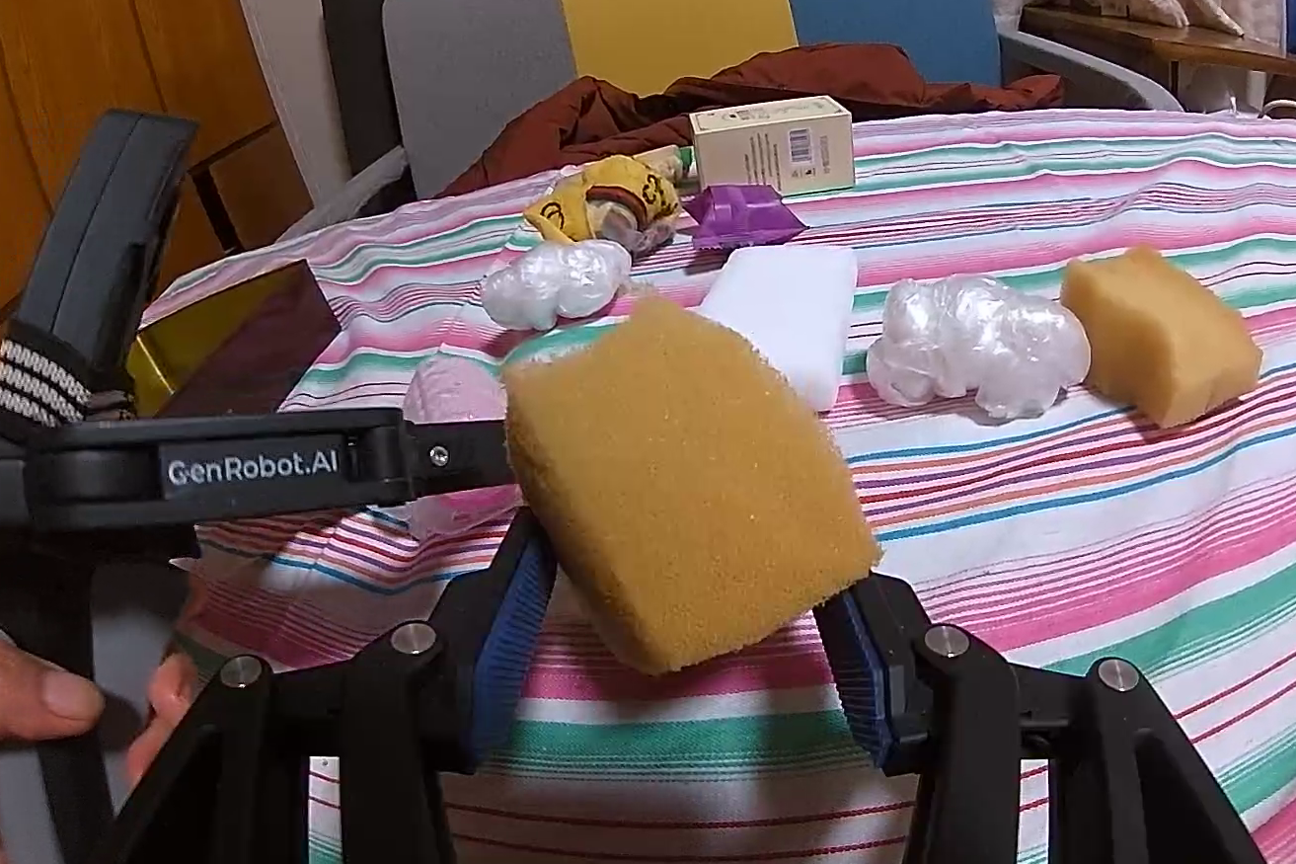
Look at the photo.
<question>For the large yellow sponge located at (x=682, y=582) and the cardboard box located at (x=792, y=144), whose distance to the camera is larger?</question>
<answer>The more distant is the cardboard box.</answer>
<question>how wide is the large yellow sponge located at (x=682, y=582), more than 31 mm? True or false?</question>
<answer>true</answer>
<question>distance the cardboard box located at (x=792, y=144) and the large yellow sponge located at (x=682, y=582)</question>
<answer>Somewhere around 30.6 cm.</answer>
